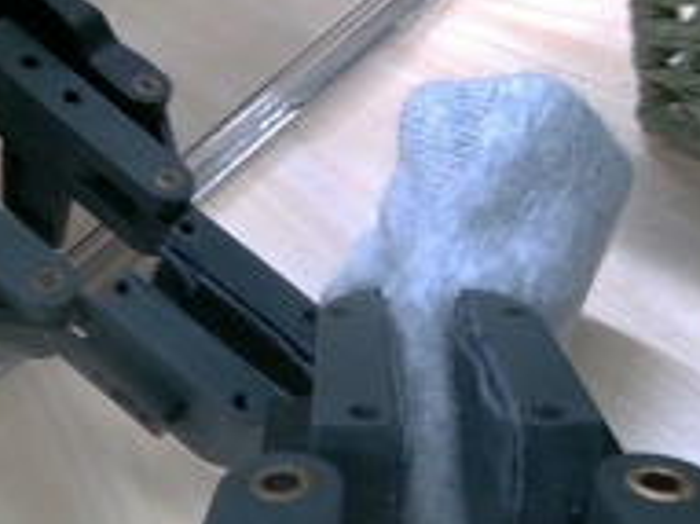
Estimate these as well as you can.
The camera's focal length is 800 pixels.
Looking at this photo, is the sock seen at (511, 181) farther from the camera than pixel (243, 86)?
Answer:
nope
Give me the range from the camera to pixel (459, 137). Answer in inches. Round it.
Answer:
About 4 inches.
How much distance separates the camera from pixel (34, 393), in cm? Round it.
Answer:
Its depth is about 20 centimetres.
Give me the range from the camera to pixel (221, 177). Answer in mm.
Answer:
Roughly 225 millimetres.
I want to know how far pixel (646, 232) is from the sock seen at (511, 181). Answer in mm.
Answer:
I'd say 79 millimetres.
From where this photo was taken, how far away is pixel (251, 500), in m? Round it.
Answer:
Pixel (251, 500) sits about 0.06 metres away.
